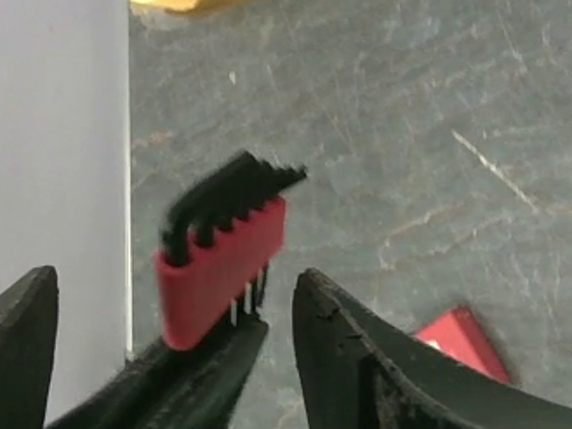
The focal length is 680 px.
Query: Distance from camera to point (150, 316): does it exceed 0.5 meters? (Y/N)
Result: Y.
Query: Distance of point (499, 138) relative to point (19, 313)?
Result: 0.357 meters.
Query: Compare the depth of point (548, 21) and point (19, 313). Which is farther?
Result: Point (548, 21).
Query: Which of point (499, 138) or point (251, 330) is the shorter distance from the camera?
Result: Point (251, 330).
